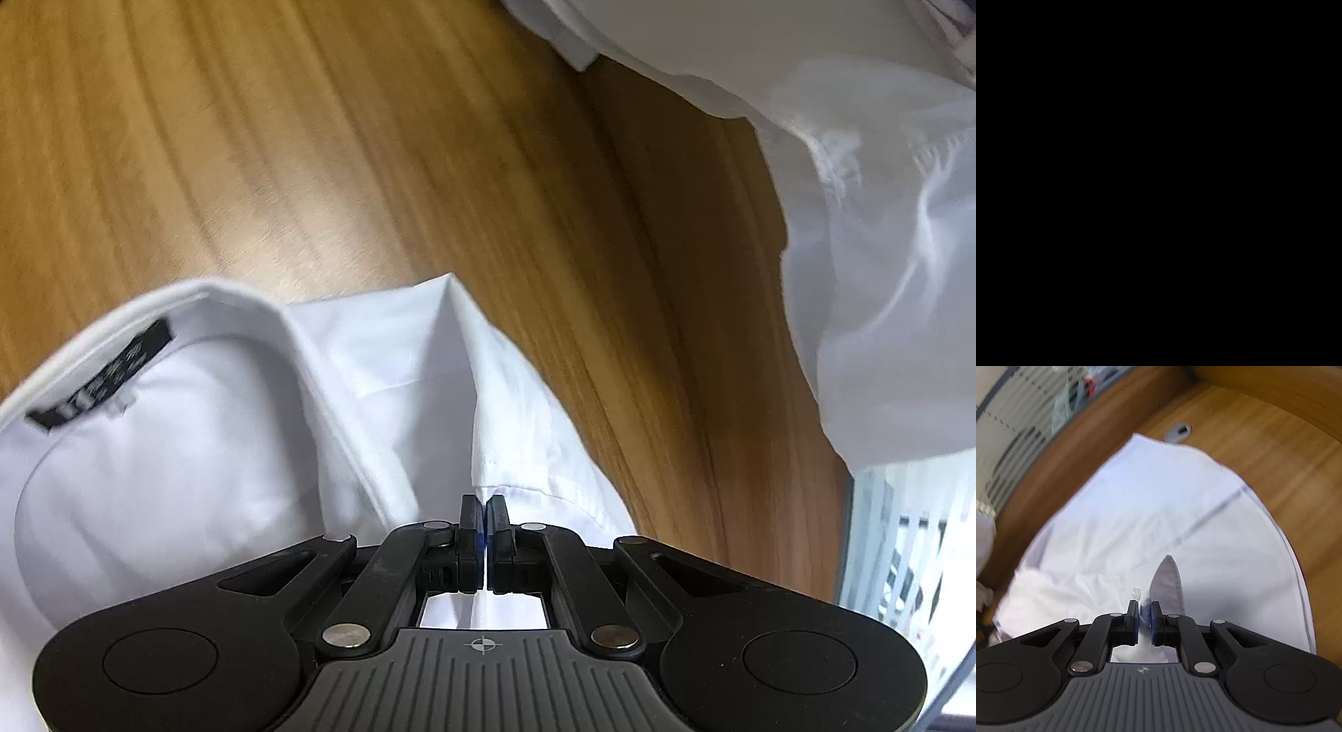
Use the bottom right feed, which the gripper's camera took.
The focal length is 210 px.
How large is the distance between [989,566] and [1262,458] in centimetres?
79.5

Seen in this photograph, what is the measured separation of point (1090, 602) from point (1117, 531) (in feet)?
0.367

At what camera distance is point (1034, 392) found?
303 mm

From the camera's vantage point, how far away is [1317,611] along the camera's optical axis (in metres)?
0.144

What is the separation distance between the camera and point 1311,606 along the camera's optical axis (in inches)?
5.86

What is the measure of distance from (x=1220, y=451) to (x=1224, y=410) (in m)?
0.112

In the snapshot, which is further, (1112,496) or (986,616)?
(986,616)

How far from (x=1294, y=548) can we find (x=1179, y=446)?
0.233 m

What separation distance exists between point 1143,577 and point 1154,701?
21.2 cm

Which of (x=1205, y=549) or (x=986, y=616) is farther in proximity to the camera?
(x=986, y=616)

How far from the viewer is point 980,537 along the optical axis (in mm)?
427

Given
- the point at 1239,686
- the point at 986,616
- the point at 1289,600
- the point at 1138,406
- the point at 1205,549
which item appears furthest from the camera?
the point at 986,616

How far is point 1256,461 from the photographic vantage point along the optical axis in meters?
0.233

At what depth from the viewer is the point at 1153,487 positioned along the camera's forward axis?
0.304 meters

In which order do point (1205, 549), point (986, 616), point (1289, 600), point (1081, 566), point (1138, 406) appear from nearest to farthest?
point (1289, 600)
point (1205, 549)
point (1081, 566)
point (1138, 406)
point (986, 616)

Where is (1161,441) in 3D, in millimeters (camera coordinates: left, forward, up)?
(-9, 345, 195)

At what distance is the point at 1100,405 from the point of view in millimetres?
367

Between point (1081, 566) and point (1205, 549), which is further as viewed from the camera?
point (1081, 566)

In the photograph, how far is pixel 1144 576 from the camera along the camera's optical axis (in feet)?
0.827

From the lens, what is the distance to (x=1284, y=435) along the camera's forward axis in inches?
8.78

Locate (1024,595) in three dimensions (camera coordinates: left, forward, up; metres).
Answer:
(0.296, 0.389, -0.101)

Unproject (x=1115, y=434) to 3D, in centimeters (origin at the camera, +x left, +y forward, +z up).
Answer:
(9.5, 42.9, 26.9)

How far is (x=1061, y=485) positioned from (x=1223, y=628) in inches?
20.31
